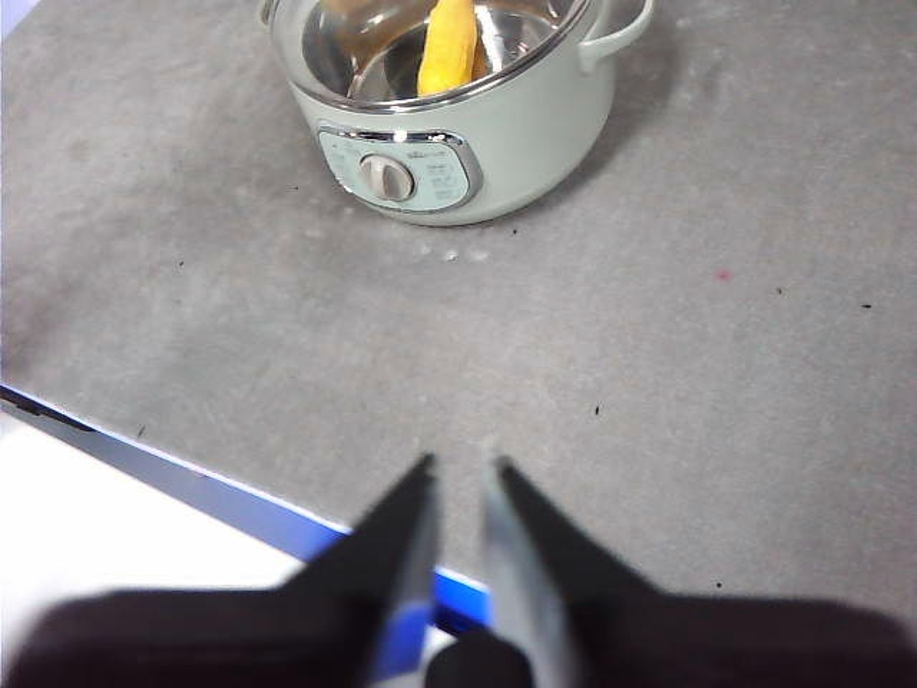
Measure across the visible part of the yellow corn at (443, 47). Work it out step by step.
True span: about 3.9 cm
Endpoints: (426, 45), (474, 51)
Span in pixels = sqrt((474 - 426)^2 + (51 - 45)^2) = 48 px
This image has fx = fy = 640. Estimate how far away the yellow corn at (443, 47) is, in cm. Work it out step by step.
Depth = focal length * true span / span in pixels = 640 * 3.9 / 48 = 52.0 cm
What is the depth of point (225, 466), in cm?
47.0
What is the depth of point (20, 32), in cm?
83.0
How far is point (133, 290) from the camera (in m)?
0.57
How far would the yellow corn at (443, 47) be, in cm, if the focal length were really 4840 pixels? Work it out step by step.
Depth = focal length * true span / span in pixels = 4840 * 3.9 / 48 = 393.2 cm
